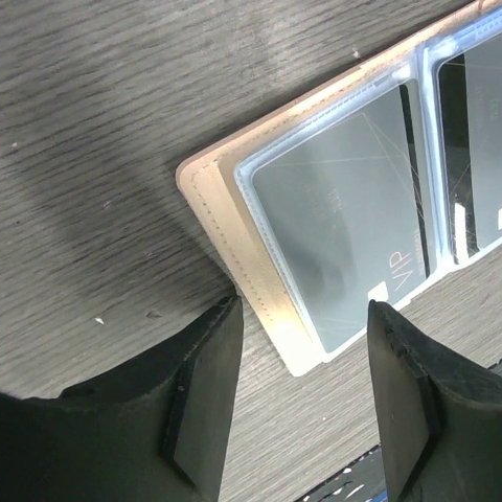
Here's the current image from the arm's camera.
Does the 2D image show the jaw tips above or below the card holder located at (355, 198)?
Below
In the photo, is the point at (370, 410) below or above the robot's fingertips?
Below
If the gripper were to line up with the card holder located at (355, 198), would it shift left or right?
Right
